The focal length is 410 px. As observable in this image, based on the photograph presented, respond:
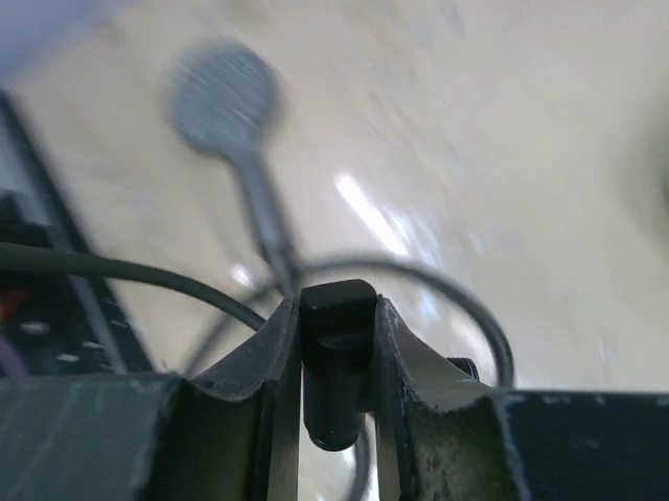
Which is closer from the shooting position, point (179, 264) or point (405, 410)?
point (405, 410)

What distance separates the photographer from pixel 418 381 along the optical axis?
0.074 metres

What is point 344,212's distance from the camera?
39.9 cm

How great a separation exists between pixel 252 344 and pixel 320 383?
0.049m

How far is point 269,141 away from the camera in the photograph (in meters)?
0.440

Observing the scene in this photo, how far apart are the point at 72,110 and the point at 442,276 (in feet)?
1.655

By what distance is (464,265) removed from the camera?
0.361 metres

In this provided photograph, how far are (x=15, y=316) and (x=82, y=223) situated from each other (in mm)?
120

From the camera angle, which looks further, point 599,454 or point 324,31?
point 324,31

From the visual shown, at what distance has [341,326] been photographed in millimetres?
132

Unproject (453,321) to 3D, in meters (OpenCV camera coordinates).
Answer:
(0.094, 0.055, 0.350)

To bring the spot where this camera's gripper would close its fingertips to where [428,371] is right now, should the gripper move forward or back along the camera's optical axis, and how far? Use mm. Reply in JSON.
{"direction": "back", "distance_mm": 69}

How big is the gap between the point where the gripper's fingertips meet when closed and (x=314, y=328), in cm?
2.2

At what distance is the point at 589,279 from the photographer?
1.101 feet

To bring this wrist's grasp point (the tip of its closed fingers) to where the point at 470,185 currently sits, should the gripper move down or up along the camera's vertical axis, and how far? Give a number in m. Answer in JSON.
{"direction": "up", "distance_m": 0.084}

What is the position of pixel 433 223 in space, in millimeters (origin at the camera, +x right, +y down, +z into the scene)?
(83, -30, 377)

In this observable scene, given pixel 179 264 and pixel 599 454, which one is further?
pixel 179 264

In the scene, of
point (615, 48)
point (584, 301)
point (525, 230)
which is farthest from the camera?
point (615, 48)

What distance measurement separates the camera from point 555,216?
0.355m

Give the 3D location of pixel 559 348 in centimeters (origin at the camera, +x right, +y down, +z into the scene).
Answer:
(17.4, 7.3, 32.7)

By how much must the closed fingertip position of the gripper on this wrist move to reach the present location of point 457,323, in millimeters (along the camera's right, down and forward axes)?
(99, 38, 200)

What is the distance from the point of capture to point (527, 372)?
12.87 inches

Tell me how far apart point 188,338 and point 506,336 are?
0.292 metres

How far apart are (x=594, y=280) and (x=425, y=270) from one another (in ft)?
0.448

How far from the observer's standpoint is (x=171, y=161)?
1.515 feet

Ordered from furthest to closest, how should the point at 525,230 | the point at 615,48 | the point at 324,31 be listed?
1. the point at 324,31
2. the point at 615,48
3. the point at 525,230

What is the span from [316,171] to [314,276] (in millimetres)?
109
